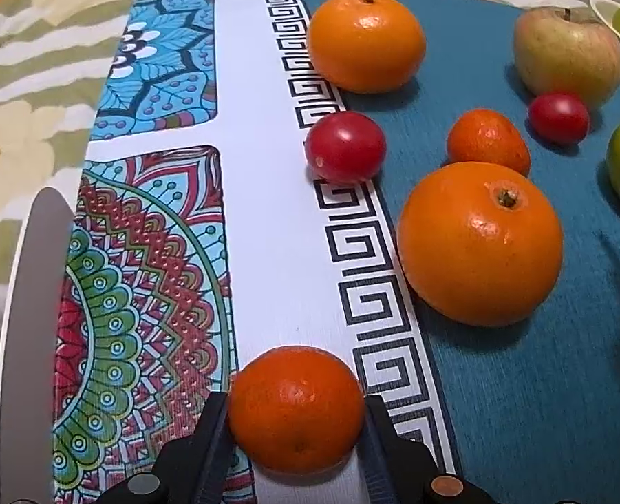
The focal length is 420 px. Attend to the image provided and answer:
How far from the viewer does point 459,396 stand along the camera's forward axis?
13.1cm

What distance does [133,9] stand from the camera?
27.4 cm

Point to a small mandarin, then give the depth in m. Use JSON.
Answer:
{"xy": [296, 410], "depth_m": 0.098}

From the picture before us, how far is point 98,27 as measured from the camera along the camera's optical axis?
63.2 centimetres

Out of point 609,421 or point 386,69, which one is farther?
point 386,69

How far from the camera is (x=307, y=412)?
0.10m

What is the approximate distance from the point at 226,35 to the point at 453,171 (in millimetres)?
190

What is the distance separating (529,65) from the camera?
0.20 metres

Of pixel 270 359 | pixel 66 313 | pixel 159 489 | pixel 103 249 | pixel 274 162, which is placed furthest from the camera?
pixel 274 162

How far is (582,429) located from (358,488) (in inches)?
3.47

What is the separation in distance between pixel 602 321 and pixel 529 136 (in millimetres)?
110

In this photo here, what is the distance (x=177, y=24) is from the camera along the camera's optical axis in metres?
0.26

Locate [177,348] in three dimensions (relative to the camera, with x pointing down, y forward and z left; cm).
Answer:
(3.2, 13.6, 4.5)

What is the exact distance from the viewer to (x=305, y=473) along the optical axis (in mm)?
103

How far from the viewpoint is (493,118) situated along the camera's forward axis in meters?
0.16

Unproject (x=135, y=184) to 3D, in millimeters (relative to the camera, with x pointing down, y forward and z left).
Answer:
(-31, 174, 76)

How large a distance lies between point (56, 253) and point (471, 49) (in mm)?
276

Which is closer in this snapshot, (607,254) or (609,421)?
(609,421)
